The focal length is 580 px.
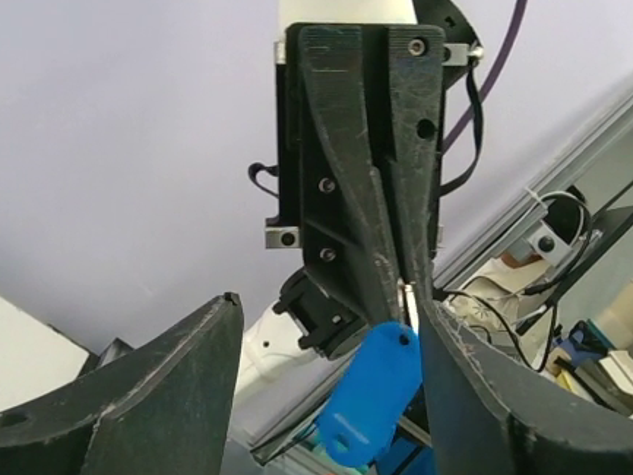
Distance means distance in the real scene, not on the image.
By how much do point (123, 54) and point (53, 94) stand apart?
0.349ft

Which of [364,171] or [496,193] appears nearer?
[364,171]

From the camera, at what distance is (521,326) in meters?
0.671

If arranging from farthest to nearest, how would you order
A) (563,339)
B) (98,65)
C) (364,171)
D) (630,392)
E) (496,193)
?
(563,339)
(630,392)
(496,193)
(98,65)
(364,171)

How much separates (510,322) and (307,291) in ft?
1.094

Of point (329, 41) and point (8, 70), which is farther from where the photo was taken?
point (8, 70)

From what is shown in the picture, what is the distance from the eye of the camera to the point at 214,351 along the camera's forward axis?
0.124 meters

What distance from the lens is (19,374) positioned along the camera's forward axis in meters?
0.726

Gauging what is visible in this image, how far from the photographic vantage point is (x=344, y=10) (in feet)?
0.772

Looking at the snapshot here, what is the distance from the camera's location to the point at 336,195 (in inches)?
9.00

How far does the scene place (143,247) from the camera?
832mm

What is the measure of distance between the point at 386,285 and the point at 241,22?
61.7 centimetres

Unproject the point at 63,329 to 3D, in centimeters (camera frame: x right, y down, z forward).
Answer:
(-37.9, 13.8, 87.8)

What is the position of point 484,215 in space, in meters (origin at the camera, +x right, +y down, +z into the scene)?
(0.244, -0.032, 0.822)

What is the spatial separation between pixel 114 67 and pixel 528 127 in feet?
1.806

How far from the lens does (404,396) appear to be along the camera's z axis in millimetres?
171

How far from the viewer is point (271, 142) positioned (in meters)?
0.777

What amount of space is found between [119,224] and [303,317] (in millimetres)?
359

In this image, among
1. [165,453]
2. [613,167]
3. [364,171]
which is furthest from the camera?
[613,167]

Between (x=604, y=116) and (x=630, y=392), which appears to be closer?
(x=604, y=116)

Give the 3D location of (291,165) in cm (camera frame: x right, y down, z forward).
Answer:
(-1.0, -3.0, 24.1)

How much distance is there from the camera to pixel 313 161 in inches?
8.94

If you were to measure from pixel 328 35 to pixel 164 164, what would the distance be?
611mm
